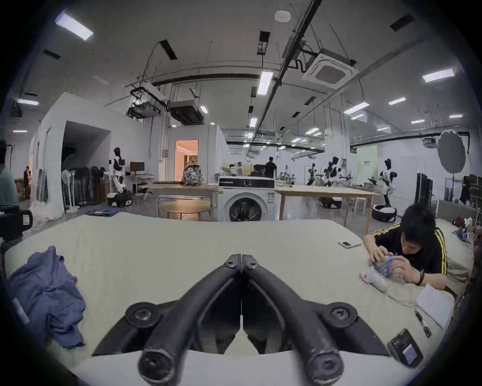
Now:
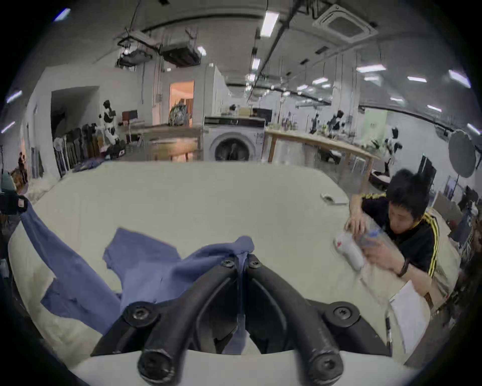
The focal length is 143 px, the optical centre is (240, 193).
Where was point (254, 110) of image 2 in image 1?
[255, 167]
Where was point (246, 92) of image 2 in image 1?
[244, 149]
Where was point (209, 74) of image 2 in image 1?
[212, 134]
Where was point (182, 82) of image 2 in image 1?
[187, 140]
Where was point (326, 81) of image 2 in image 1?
[318, 130]
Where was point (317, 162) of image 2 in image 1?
[320, 210]
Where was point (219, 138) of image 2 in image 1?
[233, 198]
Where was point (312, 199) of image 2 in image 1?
[333, 247]
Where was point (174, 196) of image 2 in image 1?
[211, 257]
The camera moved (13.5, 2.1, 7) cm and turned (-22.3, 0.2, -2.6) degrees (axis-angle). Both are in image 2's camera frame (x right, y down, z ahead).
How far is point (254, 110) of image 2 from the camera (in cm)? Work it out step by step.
Same point in image 1: (255, 167)
Lens distortion: too large to triangulate
Estimated depth ≈ 605.8 cm
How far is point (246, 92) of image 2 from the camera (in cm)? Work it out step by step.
Same point in image 1: (244, 149)
Lens distortion: too large to triangulate
Estimated depth ≈ 574.4 cm
